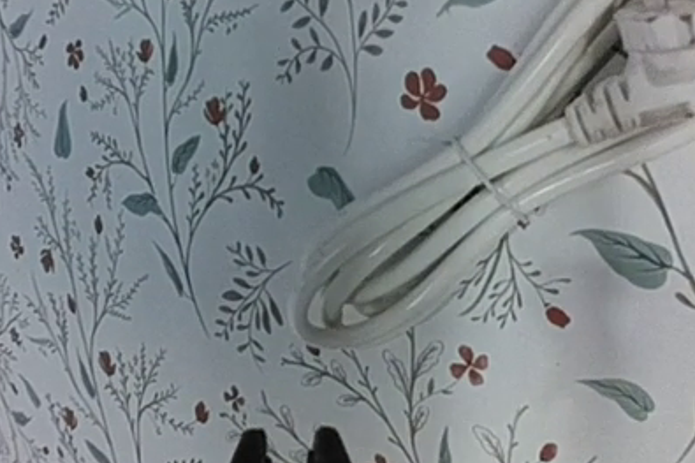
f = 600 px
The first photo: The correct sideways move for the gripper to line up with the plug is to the right.
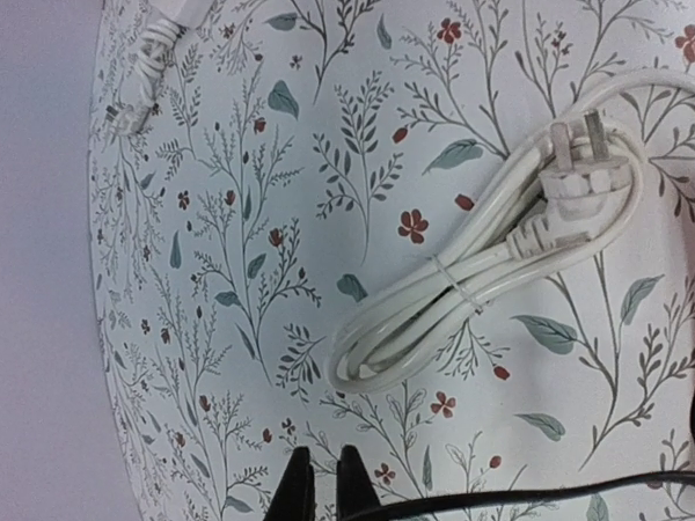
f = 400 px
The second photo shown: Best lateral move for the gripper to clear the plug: left.
